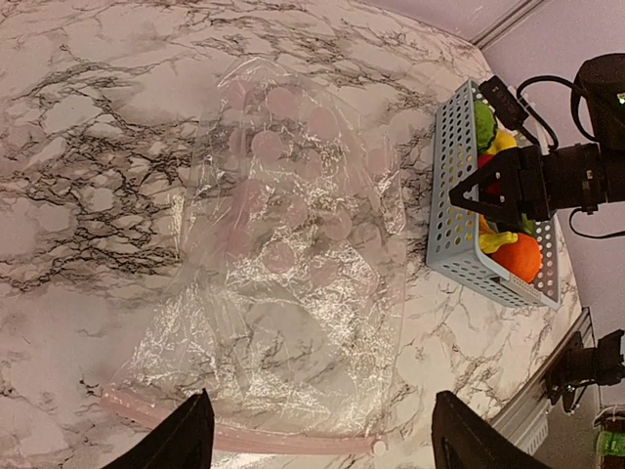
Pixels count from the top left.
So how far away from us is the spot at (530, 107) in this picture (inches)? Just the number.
9.8

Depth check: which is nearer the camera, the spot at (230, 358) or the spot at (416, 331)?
spot at (230, 358)

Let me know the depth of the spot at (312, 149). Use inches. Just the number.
13.4

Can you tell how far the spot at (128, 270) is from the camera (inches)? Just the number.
9.0

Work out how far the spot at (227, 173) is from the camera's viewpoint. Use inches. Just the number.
11.4

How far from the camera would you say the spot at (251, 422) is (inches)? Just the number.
9.4

